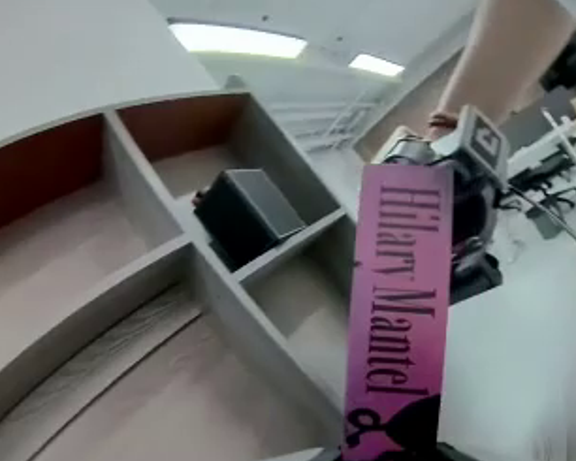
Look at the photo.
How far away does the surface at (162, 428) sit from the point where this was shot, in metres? about 0.309 metres
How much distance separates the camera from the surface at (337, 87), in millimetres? about 3976 millimetres
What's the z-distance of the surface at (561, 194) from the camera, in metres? about 1.896 metres
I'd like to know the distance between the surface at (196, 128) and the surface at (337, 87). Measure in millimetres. about 3984 millimetres
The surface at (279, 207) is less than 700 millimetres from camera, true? yep
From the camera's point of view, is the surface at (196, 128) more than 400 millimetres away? yep
